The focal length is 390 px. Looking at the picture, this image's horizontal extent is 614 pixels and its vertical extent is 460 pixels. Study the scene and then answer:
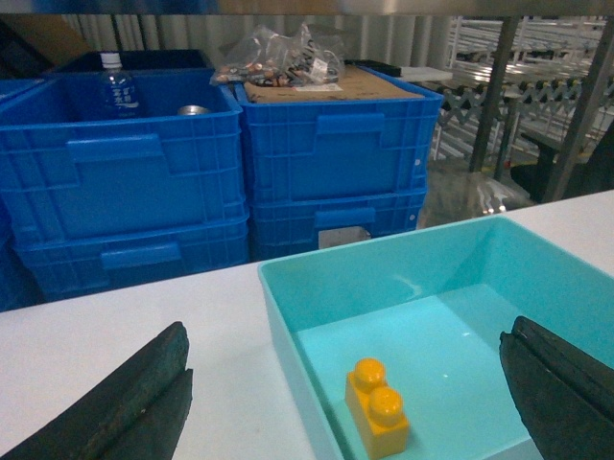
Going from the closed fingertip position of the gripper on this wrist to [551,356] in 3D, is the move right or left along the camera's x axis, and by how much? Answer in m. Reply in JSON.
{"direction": "right", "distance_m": 0.043}

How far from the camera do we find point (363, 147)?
61.9cm

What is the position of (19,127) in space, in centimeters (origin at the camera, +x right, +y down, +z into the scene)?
(-33.7, -12.8, 43.9)

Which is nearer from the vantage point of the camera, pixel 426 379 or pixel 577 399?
pixel 577 399

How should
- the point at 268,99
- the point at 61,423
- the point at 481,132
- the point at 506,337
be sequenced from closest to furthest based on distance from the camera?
the point at 61,423
the point at 506,337
the point at 268,99
the point at 481,132

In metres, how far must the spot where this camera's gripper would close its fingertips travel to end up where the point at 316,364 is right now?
0.32

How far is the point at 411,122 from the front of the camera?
24.40 inches

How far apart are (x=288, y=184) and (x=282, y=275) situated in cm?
25.4

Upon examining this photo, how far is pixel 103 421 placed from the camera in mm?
67

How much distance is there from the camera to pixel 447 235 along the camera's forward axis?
0.46 metres

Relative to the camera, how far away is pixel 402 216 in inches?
27.65

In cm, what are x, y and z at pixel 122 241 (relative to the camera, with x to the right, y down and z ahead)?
(-26.9, 0.3, 53.9)

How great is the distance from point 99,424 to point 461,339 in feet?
1.40

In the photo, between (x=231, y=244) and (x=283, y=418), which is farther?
(x=231, y=244)

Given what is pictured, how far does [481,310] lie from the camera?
0.47 meters

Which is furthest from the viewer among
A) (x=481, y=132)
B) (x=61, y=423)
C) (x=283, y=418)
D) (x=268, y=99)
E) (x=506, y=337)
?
(x=481, y=132)

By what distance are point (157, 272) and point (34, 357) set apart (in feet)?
0.63

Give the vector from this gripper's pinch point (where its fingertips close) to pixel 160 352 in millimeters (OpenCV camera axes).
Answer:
(-43, 2, -15)

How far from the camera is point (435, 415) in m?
0.35

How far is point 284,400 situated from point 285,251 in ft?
1.12

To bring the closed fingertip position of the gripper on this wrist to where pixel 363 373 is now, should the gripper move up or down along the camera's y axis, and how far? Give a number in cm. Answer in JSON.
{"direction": "down", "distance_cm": 8.8}

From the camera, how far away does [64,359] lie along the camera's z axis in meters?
0.41

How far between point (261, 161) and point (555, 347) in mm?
545

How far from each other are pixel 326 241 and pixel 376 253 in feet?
0.84

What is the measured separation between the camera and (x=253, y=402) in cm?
36.4

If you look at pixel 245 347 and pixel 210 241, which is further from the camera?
pixel 210 241

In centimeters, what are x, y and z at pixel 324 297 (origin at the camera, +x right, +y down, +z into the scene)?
(1.1, 6.5, 43.3)
